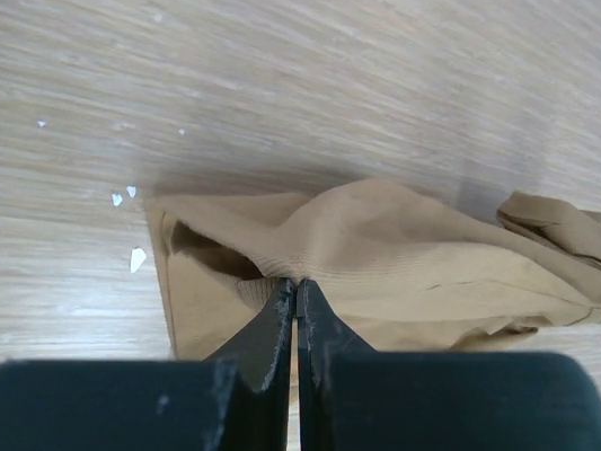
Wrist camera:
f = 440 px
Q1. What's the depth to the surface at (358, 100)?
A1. 36.3 centimeters

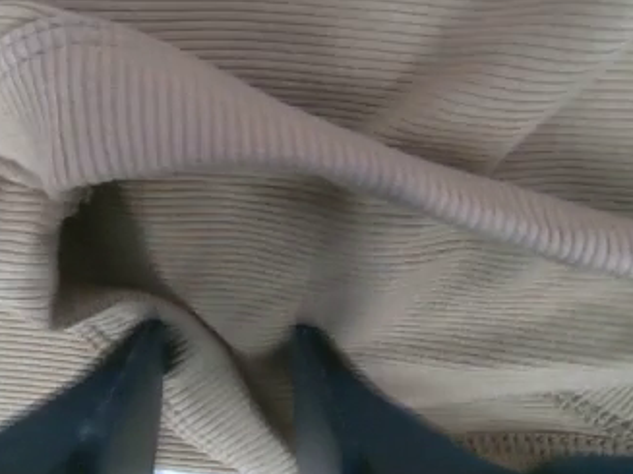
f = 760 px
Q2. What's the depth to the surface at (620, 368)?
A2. 14.9 centimeters

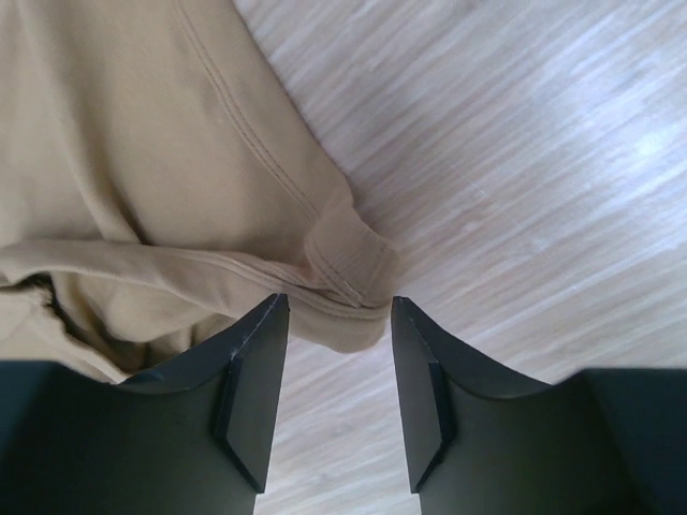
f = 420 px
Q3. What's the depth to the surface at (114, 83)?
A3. 17.9 centimeters

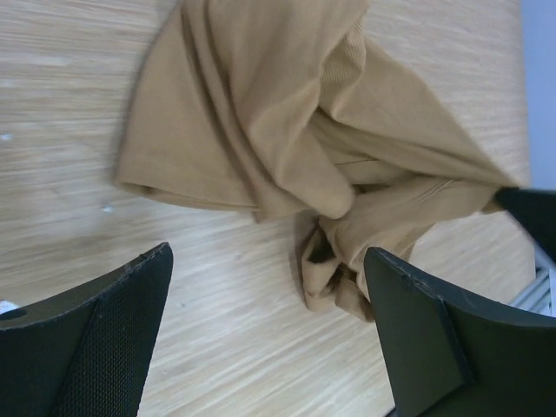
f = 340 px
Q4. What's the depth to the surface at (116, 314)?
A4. 9.4 centimeters

